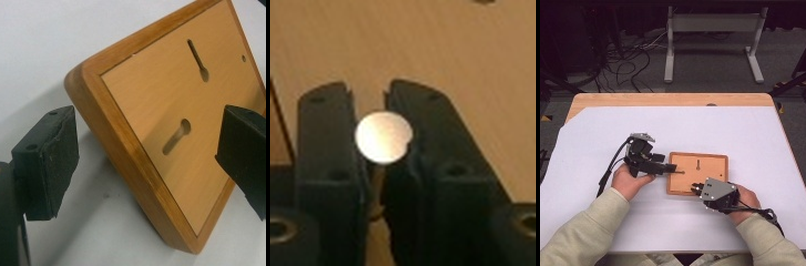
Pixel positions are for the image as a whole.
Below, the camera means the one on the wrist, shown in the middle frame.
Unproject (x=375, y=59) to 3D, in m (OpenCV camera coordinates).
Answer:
(-0.006, -0.014, 0.116)

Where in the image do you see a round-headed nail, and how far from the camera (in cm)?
[383,135], 8.6 cm

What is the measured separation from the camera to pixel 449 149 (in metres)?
0.082

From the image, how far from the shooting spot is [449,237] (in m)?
0.077

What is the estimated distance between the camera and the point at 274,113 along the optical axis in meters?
0.113

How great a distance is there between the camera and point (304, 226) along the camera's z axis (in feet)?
0.225

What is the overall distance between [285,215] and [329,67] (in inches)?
1.87

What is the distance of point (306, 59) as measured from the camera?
11.3 cm

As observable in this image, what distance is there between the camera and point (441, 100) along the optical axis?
0.314 feet

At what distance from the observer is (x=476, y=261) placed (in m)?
0.076

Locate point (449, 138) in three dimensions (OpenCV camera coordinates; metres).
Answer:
(0.006, 0.001, 0.085)

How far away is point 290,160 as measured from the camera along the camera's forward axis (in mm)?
118
